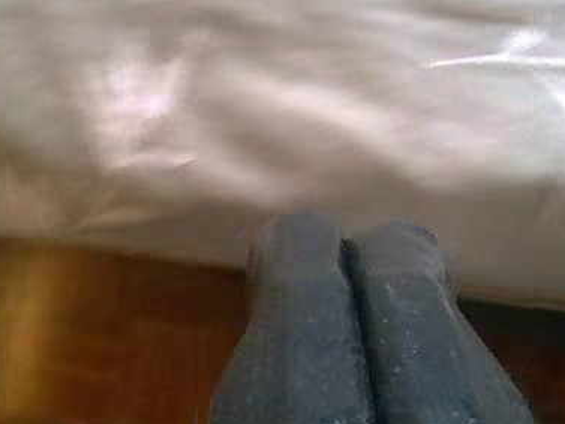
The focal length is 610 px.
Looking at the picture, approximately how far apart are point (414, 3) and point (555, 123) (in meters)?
0.074

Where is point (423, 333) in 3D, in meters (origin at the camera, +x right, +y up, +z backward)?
(0.015, -0.013, -0.064)

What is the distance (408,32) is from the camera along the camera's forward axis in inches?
9.37

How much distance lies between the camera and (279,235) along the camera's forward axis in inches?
3.51

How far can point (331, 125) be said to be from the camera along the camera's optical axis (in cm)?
24.6

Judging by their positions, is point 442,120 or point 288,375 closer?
point 288,375

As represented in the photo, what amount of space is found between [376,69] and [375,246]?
171 mm

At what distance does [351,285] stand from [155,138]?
19.6 centimetres

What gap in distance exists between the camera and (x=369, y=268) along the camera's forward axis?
0.076 m

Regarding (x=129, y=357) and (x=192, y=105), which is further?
(x=129, y=357)

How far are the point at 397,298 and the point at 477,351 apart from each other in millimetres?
10

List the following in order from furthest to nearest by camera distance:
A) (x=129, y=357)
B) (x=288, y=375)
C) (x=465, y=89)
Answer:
(x=129, y=357)
(x=465, y=89)
(x=288, y=375)

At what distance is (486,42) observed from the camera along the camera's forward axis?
9.32 inches

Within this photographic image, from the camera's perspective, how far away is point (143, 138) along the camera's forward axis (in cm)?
25.9

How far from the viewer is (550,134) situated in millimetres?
237

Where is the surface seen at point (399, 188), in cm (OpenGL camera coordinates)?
(4.9, 1.0, -25.4)

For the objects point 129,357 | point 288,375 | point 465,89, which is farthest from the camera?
point 129,357

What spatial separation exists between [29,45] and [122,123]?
0.048 meters

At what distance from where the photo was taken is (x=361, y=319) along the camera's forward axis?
69 mm

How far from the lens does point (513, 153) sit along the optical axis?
24.0 cm

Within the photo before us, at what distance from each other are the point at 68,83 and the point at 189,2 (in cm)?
6.2

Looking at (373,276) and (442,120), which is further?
(442,120)

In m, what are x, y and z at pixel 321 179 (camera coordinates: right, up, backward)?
(0.016, 0.014, -0.256)
